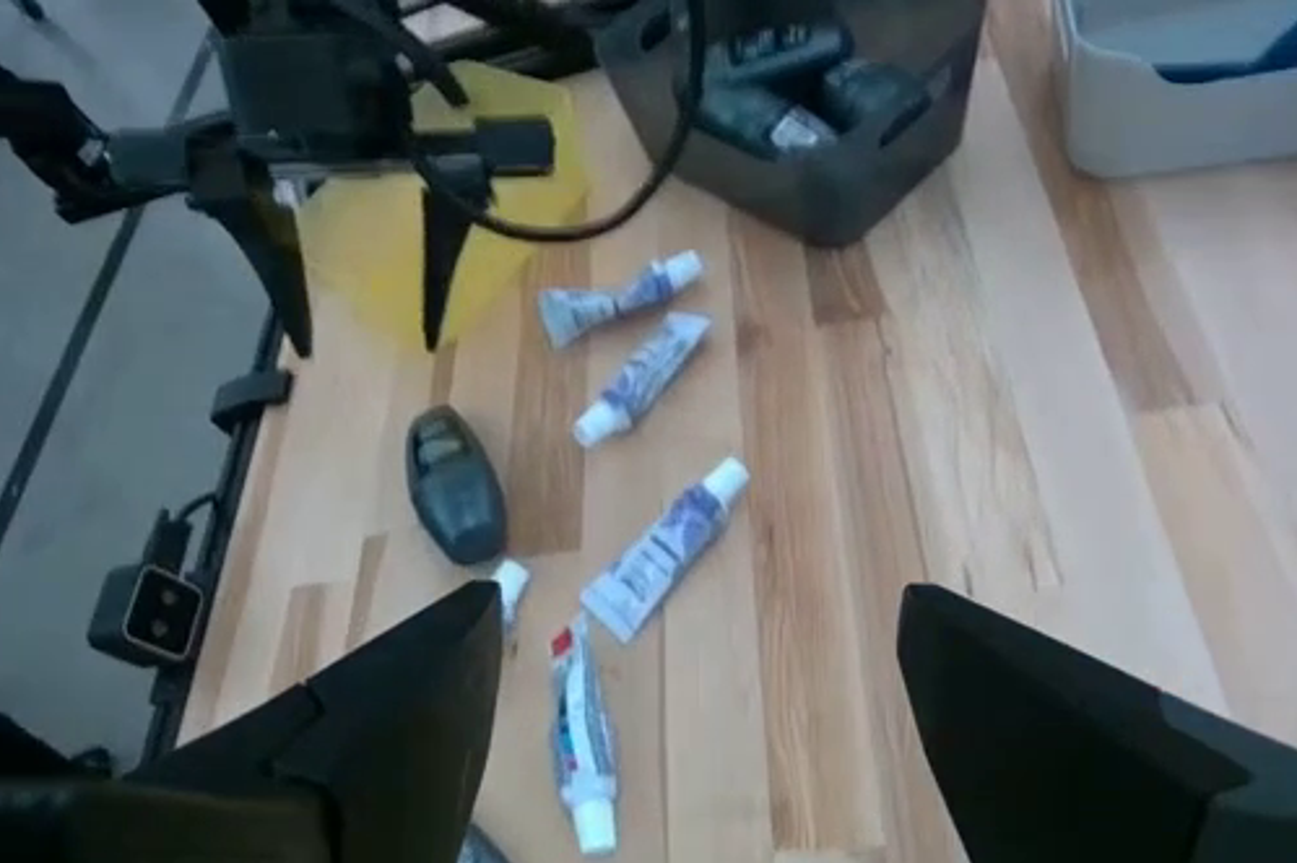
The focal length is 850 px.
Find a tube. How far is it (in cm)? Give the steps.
Position in the image: (661, 560)
Opposite edges: (599, 622), (744, 477)
Size in pixels = √((744 - 599)² + (622 - 477)²) = 205 px
Physical size ≈ 10.0 cm
Depth = focal length · physical size / size in pixels = 850 · 10.0 / 205 = 41.5 cm
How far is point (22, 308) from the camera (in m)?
2.463
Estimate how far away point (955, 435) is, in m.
0.406
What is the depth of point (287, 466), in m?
0.536
